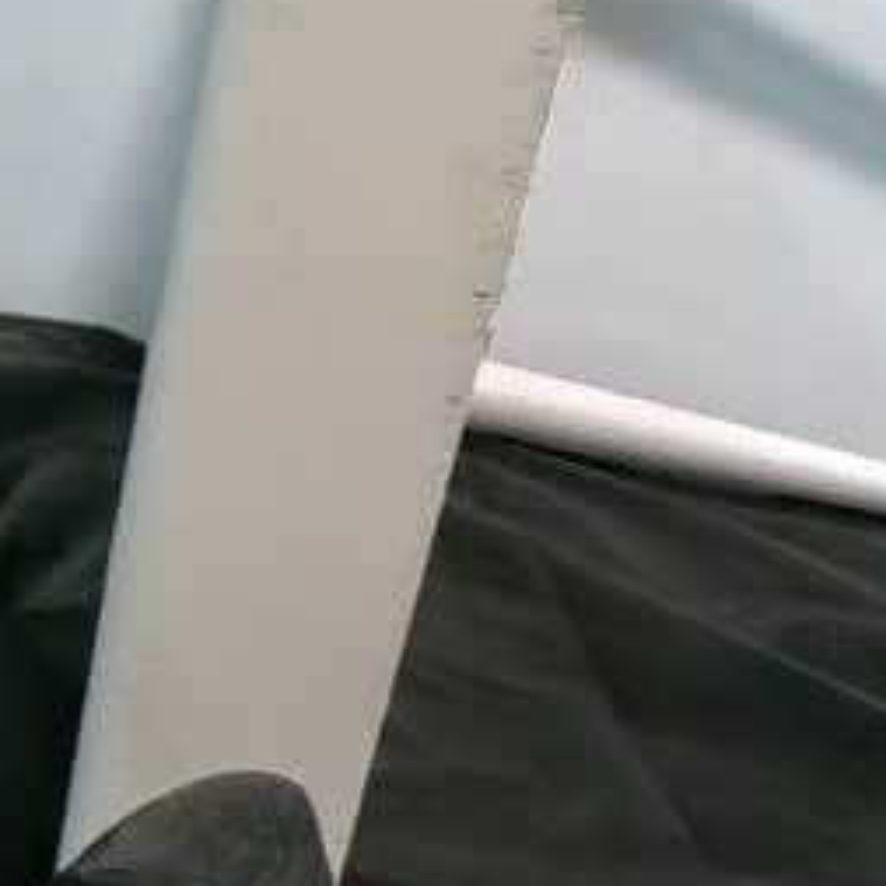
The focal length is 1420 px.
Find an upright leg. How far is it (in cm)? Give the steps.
Location: (334, 295)
Opposite edges: (161, 297), (478, 358)
Span in pixels = √((478 - 161)² + (358 - 297)²) = 323 px
True span ≈ 3.7 cm
Distance from the camera = focal length × true span / span in pixels = 1420 × 3.7 / 323 = 16.3 cm
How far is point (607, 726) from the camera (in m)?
0.416
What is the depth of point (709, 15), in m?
0.737
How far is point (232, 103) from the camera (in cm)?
15.1
